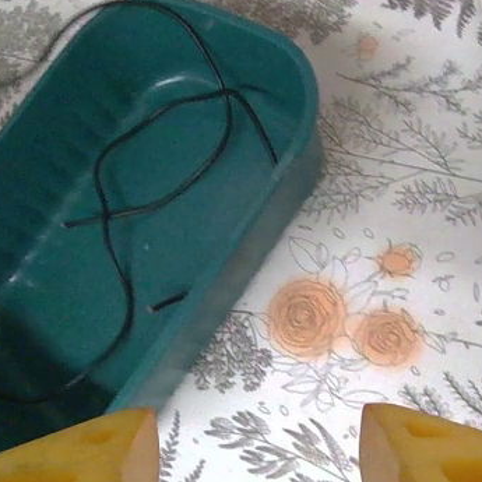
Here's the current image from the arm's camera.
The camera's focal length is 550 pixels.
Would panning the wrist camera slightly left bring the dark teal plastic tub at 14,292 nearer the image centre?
Yes
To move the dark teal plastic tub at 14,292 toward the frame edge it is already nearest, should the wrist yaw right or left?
Right
